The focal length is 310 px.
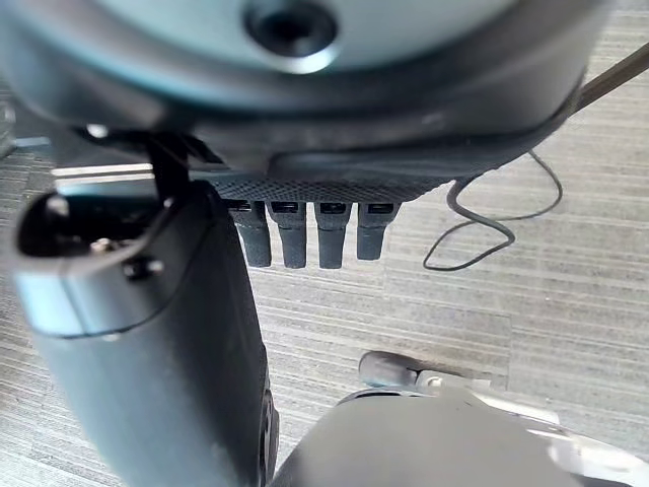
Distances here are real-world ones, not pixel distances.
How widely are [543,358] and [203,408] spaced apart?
2.207ft

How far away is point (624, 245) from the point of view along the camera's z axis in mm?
553

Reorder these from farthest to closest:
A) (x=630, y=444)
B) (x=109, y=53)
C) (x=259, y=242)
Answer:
(x=630, y=444) → (x=259, y=242) → (x=109, y=53)

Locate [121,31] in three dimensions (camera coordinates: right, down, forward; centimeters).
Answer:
(-2.7, -3.0, 4.1)

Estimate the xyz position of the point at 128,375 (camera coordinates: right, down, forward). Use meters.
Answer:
(-0.034, 0.021, 0.054)

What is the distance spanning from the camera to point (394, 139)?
57 mm

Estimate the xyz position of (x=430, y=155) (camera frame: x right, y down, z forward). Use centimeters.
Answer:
(2.1, -2.0, 6.1)

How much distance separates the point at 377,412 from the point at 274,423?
3.5 centimetres

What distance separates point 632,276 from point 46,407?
1335 millimetres

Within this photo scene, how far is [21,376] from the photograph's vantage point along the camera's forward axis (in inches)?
31.93

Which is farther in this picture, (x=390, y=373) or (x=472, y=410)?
(x=390, y=373)

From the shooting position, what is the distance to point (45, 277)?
0.045 metres

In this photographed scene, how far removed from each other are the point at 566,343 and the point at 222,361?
0.684 m

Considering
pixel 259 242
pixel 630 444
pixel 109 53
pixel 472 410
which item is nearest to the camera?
pixel 109 53

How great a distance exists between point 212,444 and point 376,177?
0.226 ft

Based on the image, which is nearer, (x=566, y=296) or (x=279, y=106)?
(x=279, y=106)

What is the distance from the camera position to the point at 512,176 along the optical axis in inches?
24.11

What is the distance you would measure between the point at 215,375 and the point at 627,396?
753 mm

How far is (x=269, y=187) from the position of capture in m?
0.080

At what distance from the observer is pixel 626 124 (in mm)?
583

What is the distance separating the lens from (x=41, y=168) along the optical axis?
90.0 centimetres

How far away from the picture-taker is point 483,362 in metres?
0.574

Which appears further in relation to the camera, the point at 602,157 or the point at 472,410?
the point at 602,157
